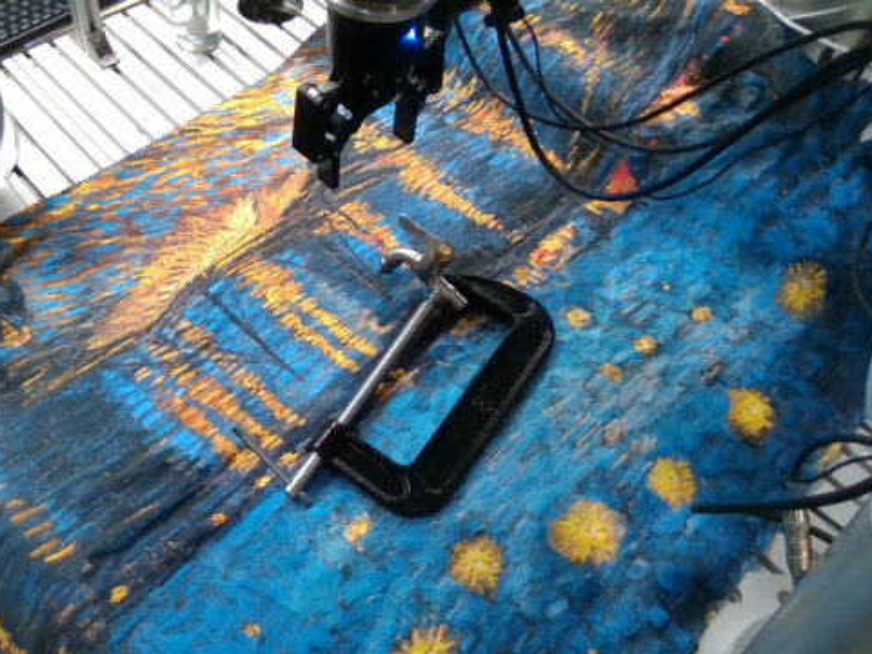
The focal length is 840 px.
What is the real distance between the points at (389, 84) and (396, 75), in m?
0.013
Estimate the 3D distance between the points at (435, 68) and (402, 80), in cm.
4.9
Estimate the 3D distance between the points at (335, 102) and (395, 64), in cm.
7.4
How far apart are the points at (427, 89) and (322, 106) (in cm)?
13.4
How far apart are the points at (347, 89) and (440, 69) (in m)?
0.109
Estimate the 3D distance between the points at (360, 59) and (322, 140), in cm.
7.2
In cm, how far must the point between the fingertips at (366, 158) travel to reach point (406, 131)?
4.6
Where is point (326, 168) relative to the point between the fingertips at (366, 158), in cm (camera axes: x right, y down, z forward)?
-3.5, 1.6, -4.3
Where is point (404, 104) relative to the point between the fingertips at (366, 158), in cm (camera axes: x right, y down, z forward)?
3.4, -4.7, -0.8
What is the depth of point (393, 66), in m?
0.639
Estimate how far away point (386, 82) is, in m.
0.684
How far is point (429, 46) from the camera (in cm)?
70.1
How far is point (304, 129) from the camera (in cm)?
68.2
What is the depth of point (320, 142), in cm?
67.3
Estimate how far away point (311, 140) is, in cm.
66.9
